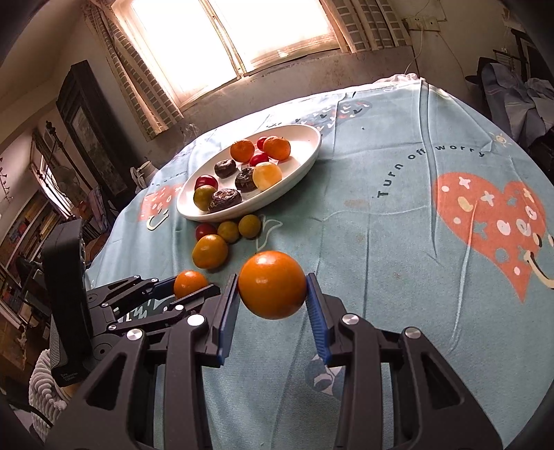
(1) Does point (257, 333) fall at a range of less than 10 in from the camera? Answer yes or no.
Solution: Yes.
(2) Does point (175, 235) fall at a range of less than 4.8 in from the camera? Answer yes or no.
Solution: No.
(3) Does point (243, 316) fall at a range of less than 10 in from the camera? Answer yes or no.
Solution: Yes.
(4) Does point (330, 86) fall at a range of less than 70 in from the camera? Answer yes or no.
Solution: Yes.
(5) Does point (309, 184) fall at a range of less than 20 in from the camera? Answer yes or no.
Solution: Yes.
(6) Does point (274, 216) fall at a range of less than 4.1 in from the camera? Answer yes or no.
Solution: No.
